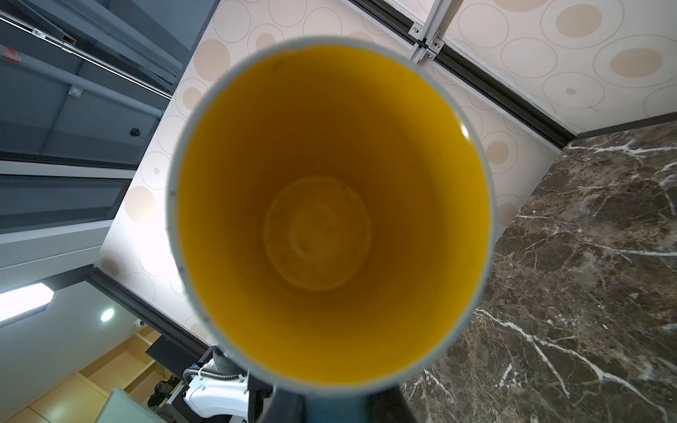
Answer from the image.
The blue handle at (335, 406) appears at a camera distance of 59 mm.
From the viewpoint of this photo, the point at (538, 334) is 377 mm away.
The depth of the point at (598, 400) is 278 mm.
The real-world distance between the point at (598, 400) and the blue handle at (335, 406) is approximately 412 mm.
